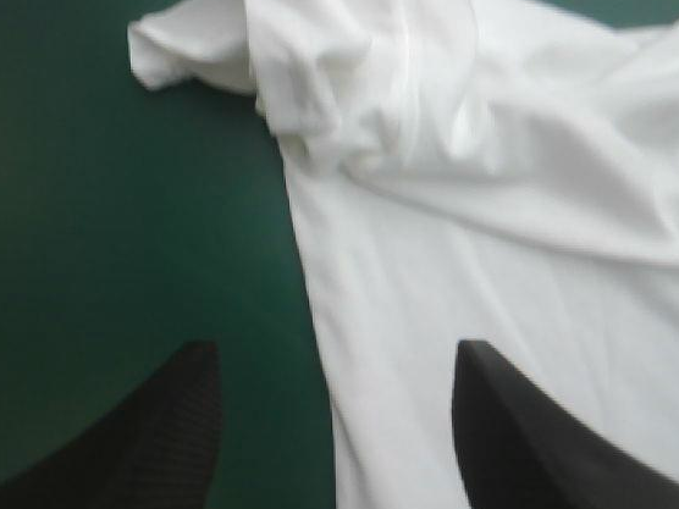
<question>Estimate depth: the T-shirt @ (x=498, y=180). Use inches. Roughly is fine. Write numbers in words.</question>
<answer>eleven inches</answer>
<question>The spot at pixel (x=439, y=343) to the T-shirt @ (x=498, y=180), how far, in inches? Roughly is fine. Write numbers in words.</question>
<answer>three inches</answer>
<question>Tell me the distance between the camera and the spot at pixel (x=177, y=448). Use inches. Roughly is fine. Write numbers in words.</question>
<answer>four inches</answer>
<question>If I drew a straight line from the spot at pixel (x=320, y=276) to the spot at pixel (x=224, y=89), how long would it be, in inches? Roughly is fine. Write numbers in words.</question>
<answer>four inches</answer>
